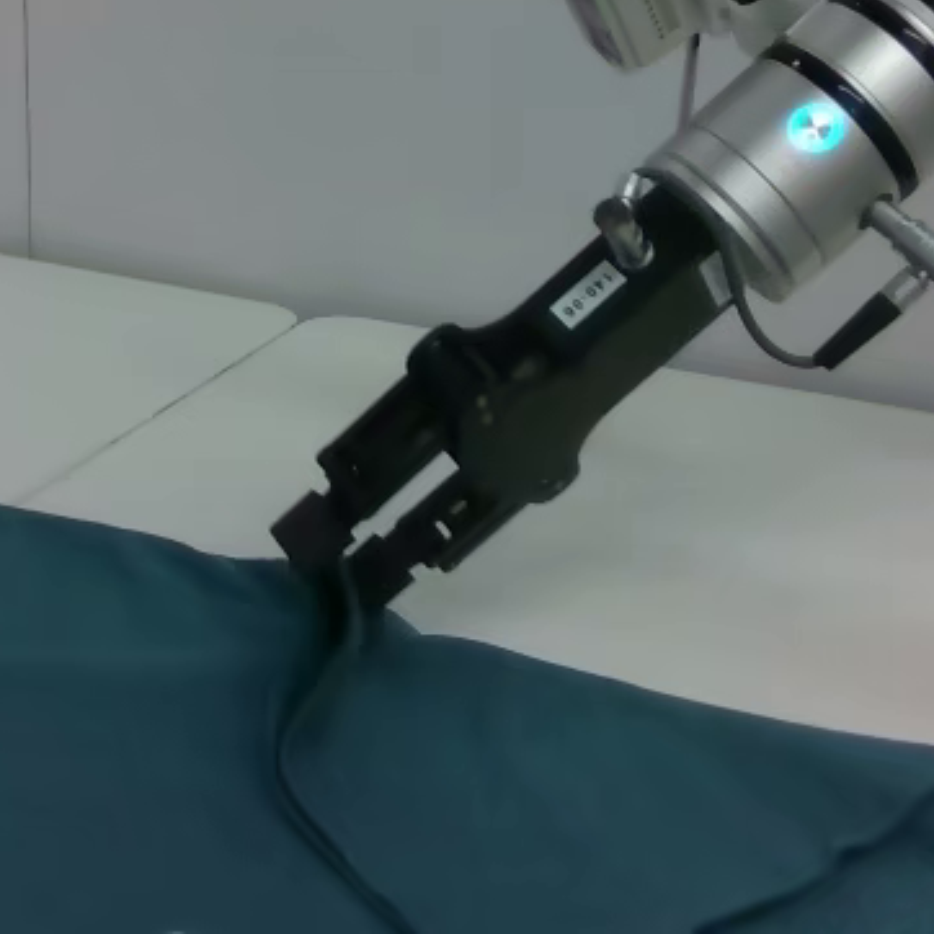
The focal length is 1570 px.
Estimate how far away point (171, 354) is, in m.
0.817
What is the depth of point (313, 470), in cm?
67.6
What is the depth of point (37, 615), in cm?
53.9
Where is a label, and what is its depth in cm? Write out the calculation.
Pixel: (599, 287)
Endpoints: (561, 318), (618, 270)
Size in the image = √((618 − 561)² + (318 − 270)²) = 75 px
Real size ≈ 2.3 cm
Distance = focal length × real size / size in the image = 1570 × 2.3 / 75 = 48.1 cm
